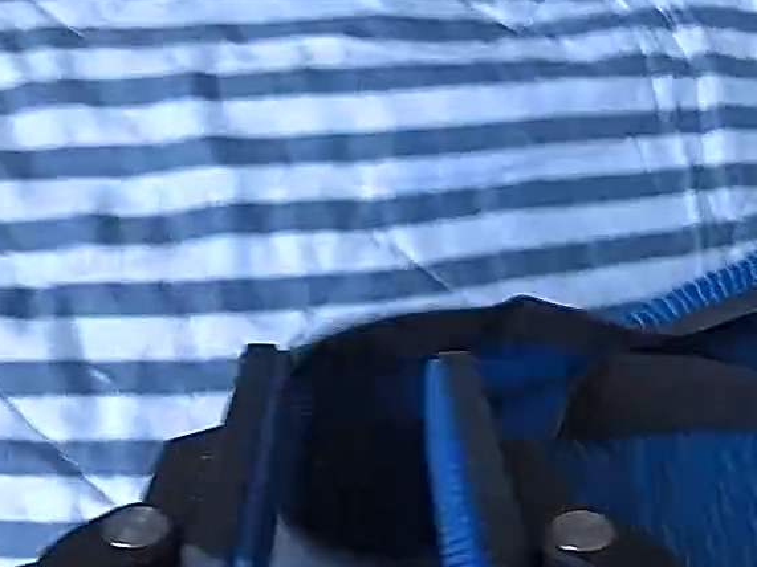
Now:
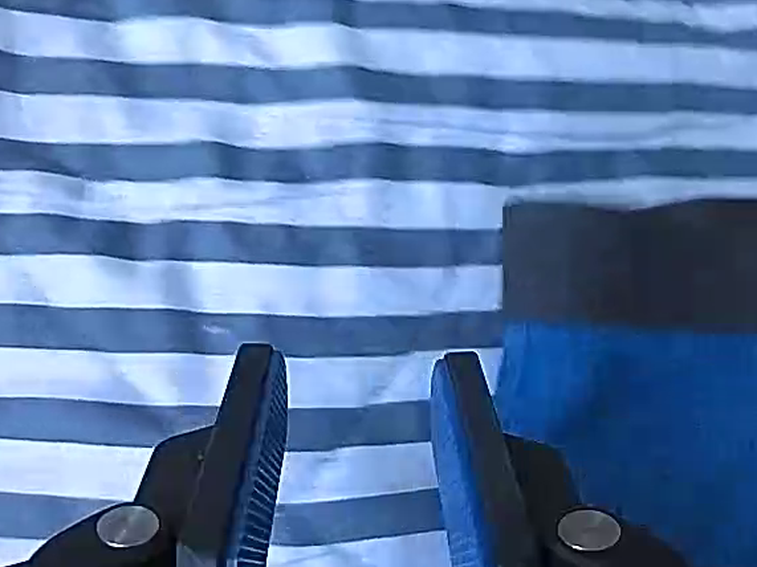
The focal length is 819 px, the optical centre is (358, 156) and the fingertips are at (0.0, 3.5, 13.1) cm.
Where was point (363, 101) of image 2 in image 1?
[224, 166]
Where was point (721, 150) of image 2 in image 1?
[589, 177]
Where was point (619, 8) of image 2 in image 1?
[477, 52]
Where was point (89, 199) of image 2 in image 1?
out of view
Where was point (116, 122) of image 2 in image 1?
[11, 202]
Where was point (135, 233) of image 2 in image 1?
[31, 296]
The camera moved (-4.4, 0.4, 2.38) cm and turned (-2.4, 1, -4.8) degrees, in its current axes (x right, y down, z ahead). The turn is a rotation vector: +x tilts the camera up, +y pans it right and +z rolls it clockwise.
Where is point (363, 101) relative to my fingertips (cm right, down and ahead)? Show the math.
Same point in image 1: (224, 166)
Lens distortion: small
Without the rotation = (224, 166) rotated by (2.4, -1, 4.8) degrees = (210, 120)
Shift in x = 210 - 363 = -153 px
Pixels from centre = 210 - 358 = -148 px
Depth = (focal length * move right - pixels from centre * move ahead) / shift = (819 * (-4.4) - (-148) * 2.38) / (-153) = (-3603.6 - (-352.24)) / (-153) = -3251.36 / (-153) = 21.3 cm
Right of the camera = (x - centre x) * depth / focal length = (363 - 358) * 21.3 / 819 = 0.1 cm
Down from the camera = (y - centre y) * depth / focal length = (101 - 156) * 21.3 / 819 = -1.4 cm
Offset = (right, down, depth) - fingertips = (0.1, -1.4, 21.3) - (0.0, 3.5, 13.1) = (0.1, -4.9, 8.2) cm
Between the fingers? no
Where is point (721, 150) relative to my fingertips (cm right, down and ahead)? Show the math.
Same point in image 1: (589, 177)
Lens distortion: too large to triangulate
Estimated depth ~ 24.1 cm
Right of the camera ~ 11.5 cm
Down from the camera ~ -0.2 cm
Offset = (right, down, depth) - fingertips = (11.5, -0.2, 24.1) - (0.0, 3.5, 13.1) = (11.5, -3.7, 11.0) cm
Between the fingers? no
